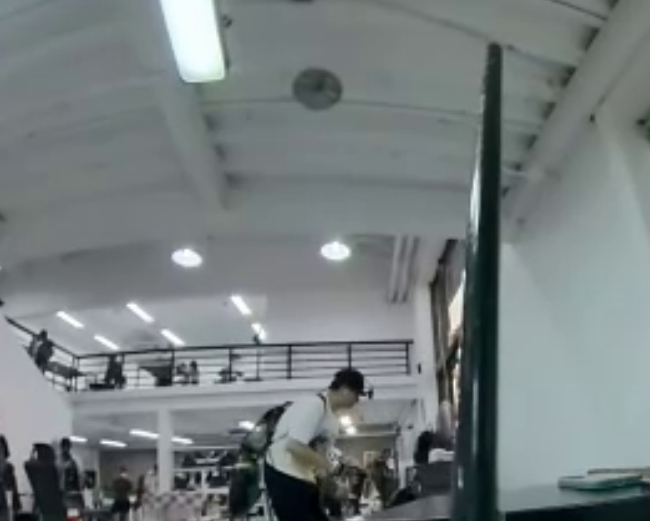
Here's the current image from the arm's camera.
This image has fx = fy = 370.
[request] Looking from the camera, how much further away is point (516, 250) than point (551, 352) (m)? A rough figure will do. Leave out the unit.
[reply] 0.7
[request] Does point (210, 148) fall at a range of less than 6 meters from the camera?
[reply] yes
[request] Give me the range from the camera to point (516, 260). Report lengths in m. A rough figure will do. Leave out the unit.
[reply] 2.7
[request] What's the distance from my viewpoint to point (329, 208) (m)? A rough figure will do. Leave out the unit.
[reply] 2.9
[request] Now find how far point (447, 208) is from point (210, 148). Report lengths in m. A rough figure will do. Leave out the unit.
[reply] 1.6
